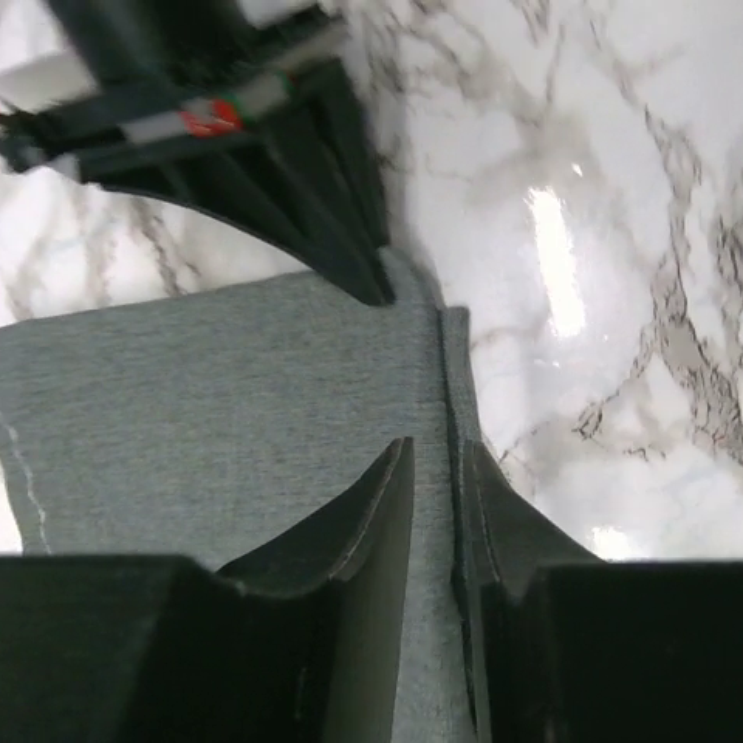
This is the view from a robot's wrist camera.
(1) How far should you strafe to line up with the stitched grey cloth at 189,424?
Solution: 11.8cm left, approximately.
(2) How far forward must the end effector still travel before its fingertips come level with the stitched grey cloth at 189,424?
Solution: Approximately 7.9cm.
